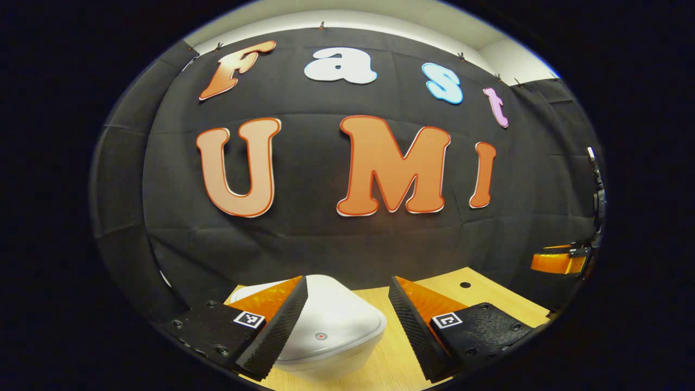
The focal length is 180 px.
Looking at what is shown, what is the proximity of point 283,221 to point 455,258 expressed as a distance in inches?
30.97

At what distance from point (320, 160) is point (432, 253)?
0.603 meters

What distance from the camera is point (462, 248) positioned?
2.215 feet

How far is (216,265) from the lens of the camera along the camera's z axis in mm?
530

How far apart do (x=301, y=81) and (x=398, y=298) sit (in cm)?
64.4

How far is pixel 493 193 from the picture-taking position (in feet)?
1.963

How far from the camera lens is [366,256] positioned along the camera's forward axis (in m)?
0.600

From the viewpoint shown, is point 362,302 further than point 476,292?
No

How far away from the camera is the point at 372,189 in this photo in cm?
50.9

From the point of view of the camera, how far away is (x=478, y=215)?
623 millimetres

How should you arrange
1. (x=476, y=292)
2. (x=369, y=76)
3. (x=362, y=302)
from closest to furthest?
(x=362, y=302) → (x=369, y=76) → (x=476, y=292)

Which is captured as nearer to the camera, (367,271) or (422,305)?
(422,305)

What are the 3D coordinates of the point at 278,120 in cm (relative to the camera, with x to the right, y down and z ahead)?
(-19.3, -26.3, 41.5)

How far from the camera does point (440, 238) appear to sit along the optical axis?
62.7 centimetres

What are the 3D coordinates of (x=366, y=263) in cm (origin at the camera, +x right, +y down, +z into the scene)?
(7.0, 25.7, 61.3)

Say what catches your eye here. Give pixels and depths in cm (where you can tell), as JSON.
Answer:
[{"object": "bin", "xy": [331, 336]}, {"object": "wood table", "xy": [437, 286], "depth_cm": 64.6}]

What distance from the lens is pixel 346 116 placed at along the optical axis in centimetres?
46.0

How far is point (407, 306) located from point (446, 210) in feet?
1.981
